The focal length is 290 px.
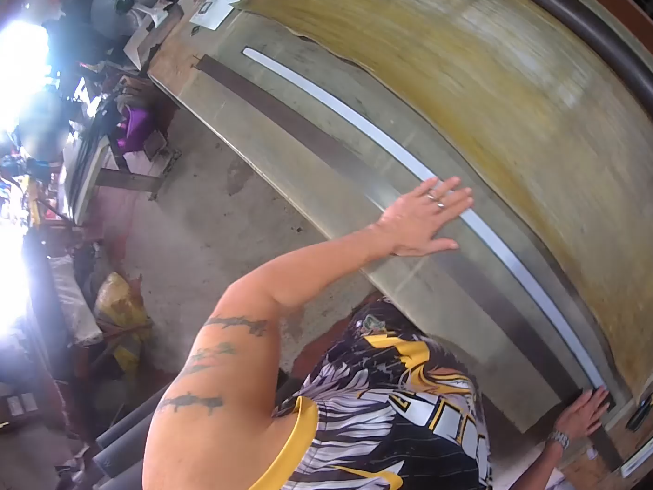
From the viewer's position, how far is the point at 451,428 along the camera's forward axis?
22.2 cm

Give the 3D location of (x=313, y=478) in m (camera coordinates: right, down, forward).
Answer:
(-0.009, 0.161, 0.150)

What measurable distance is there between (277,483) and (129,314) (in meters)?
2.394

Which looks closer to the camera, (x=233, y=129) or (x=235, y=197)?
(x=233, y=129)

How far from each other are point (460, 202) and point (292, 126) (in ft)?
1.210

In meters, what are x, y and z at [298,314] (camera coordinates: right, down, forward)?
(-0.155, 0.379, 1.536)

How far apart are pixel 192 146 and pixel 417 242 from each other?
1.817 m

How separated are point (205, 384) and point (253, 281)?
16.8 centimetres

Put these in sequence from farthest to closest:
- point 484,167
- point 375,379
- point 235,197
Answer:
point 235,197 > point 484,167 > point 375,379

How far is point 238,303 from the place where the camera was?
31.6cm

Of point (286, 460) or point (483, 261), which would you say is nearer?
point (286, 460)

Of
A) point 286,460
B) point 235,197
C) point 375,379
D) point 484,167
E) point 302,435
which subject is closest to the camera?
point 286,460

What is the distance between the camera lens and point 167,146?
6.029ft

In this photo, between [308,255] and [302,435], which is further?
[308,255]

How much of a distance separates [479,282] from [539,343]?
185mm

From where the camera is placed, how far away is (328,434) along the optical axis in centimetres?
18.7

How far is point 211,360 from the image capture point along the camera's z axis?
22.9cm

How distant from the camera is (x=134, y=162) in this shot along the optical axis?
2164 mm

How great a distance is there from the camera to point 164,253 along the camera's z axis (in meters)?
1.950

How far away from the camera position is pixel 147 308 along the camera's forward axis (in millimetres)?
2073

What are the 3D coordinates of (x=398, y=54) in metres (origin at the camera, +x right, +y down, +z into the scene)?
(0.149, -0.389, 0.479)

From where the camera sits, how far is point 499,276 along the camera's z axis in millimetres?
441

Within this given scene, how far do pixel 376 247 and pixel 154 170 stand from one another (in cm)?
215.9
